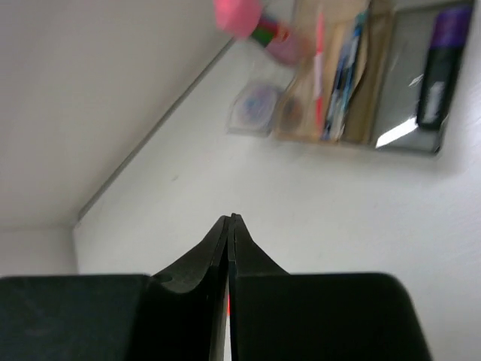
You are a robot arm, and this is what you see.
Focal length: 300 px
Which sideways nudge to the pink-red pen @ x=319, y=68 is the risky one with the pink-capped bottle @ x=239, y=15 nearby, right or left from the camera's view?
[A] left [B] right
[A] left
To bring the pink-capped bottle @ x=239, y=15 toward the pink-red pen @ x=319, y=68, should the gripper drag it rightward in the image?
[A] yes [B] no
[A] yes
